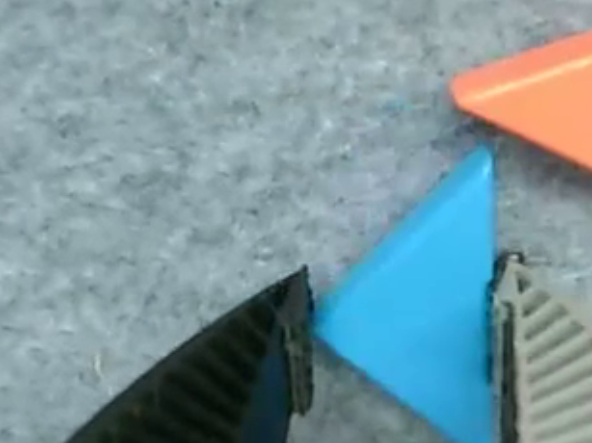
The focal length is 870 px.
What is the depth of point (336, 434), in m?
0.13
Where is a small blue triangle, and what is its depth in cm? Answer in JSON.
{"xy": [425, 316], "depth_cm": 11.7}
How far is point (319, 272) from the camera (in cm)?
12.3
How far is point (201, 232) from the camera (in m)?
0.12
